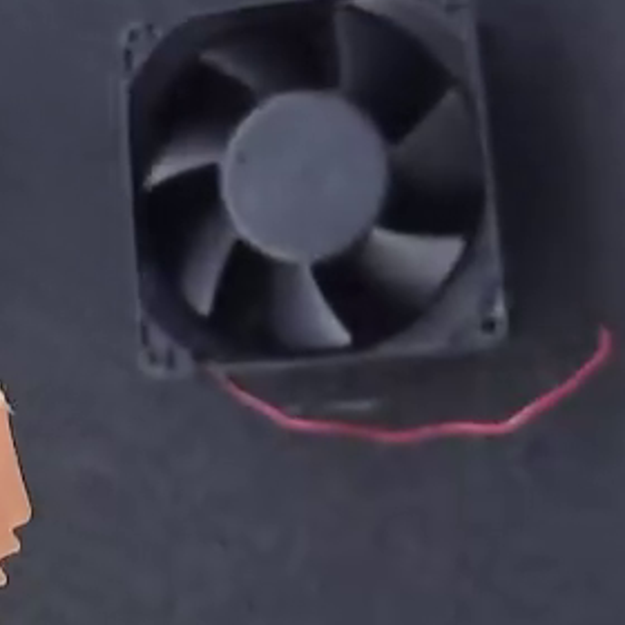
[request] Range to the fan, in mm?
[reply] 301
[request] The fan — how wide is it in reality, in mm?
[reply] 90
